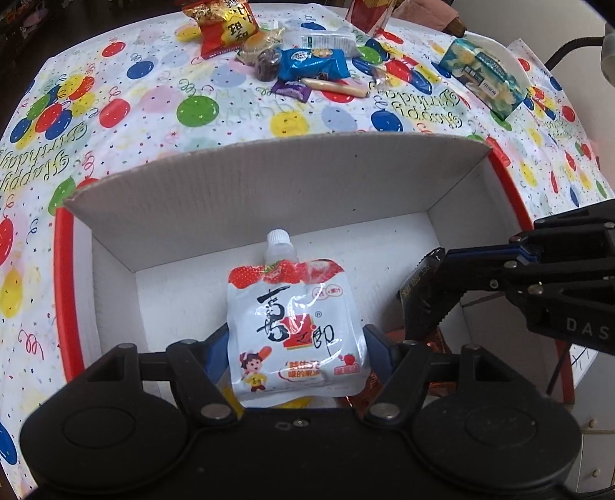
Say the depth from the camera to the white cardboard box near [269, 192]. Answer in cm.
16.4 centimeters.
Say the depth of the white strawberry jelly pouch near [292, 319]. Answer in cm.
14.2 centimeters.
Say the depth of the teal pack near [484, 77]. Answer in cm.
34.0 centimeters.
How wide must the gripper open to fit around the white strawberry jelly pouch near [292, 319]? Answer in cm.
6.6 centimeters.
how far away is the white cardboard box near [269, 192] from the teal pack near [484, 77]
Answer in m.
0.468 meters.
